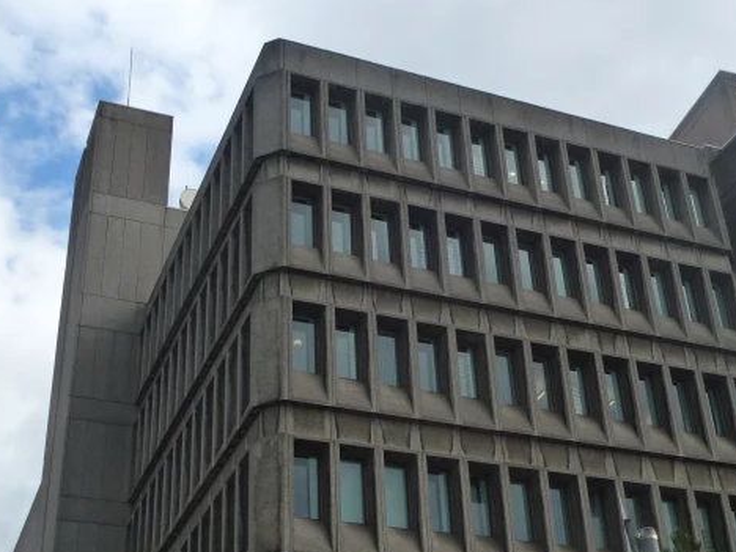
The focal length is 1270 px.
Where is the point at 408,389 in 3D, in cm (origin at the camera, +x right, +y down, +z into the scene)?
(127, 359, 4023)

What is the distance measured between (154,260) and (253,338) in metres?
22.0

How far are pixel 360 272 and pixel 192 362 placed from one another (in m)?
10.1

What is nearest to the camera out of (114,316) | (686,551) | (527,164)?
(686,551)

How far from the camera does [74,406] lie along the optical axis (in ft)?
184

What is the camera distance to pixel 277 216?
41.9 meters

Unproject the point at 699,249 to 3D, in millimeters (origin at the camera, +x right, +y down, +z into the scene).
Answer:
(13020, -1060, 49486)

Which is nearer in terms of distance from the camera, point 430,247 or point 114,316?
point 430,247

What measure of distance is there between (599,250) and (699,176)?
7.10 metres

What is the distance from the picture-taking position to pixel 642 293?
47087mm

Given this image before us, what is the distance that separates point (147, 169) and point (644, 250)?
25862 mm

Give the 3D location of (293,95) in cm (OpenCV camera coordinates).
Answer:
(-262, -638, 4524)

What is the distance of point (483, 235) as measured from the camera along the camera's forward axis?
45581 millimetres

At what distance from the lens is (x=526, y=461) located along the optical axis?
1588 inches

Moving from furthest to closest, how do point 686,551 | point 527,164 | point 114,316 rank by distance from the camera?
point 114,316 > point 527,164 > point 686,551

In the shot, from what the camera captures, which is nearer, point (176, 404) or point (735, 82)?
point (176, 404)

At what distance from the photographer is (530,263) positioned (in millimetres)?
46431

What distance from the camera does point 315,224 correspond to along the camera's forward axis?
42.6m

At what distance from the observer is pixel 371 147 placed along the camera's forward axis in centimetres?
4537

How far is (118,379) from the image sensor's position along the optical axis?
57255 mm

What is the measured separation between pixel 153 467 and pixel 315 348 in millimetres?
14215

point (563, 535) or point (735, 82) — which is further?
point (735, 82)

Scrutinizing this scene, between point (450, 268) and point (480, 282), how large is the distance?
3.87 ft
